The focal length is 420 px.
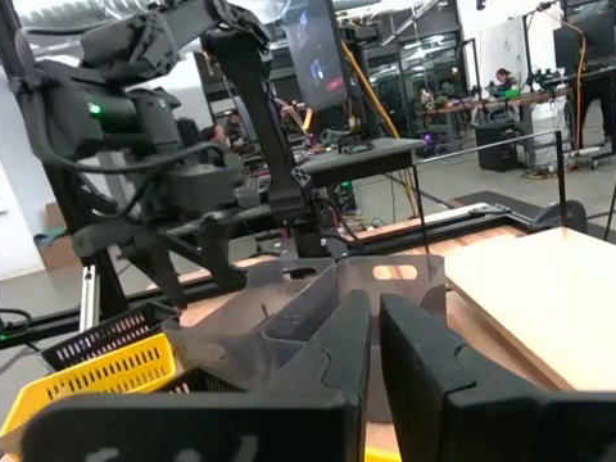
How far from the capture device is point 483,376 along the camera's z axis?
2.36 inches

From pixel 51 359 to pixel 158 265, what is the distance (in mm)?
299

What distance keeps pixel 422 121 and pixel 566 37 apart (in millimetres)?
1498

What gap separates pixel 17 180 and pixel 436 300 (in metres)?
5.015

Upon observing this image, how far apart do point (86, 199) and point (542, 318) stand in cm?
69.7

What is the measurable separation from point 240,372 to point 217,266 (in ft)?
0.371

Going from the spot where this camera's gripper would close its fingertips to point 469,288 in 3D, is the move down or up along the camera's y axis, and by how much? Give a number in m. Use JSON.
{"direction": "down", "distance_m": 0.048}

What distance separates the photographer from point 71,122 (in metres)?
0.332

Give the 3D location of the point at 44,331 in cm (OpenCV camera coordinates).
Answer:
(-47.5, 18.2, 78.2)

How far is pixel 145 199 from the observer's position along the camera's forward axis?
398 mm

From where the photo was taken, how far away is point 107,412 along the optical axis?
3.5 centimetres

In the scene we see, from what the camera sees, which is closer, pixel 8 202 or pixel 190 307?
pixel 190 307

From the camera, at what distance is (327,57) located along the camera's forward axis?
1.127 metres

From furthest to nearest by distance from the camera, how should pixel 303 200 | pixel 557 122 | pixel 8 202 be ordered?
pixel 8 202
pixel 557 122
pixel 303 200

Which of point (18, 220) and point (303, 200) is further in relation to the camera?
point (18, 220)

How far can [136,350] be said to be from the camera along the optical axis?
1.435ft

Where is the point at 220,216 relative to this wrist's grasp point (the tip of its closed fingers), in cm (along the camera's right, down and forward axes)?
(-10.8, -3.4, 32.8)

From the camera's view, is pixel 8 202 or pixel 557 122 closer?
pixel 557 122

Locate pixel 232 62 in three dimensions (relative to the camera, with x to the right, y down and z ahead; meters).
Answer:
(-0.107, -0.245, 0.612)

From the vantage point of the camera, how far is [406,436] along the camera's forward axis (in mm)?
81

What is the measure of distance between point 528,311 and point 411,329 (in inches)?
15.26

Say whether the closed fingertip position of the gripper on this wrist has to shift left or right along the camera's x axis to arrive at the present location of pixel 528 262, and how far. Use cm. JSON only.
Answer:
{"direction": "right", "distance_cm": 25.6}

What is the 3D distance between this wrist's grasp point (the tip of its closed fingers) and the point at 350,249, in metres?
0.685

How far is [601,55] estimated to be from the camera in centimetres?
331.2

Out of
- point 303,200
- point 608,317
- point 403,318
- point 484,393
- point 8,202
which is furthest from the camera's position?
point 8,202

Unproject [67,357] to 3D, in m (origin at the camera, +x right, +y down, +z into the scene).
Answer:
(-0.322, 0.170, 0.580)

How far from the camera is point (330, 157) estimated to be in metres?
1.177
